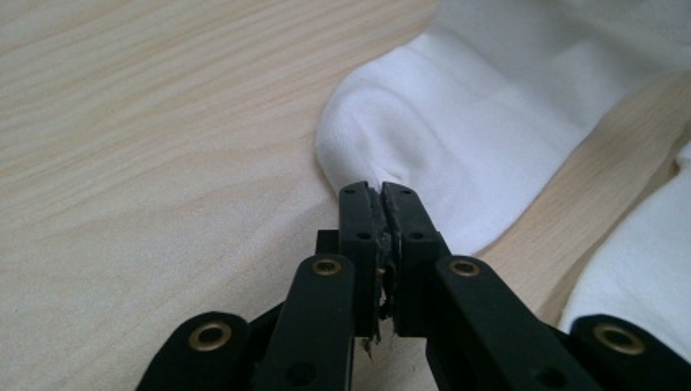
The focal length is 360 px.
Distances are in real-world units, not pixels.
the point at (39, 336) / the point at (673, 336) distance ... 178 mm
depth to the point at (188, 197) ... 114 mm
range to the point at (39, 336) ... 92 mm
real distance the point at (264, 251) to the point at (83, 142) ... 74 mm
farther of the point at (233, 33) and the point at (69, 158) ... the point at (233, 33)
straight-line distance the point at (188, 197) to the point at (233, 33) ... 79 mm
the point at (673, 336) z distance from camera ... 105 mm
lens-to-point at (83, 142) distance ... 119 mm
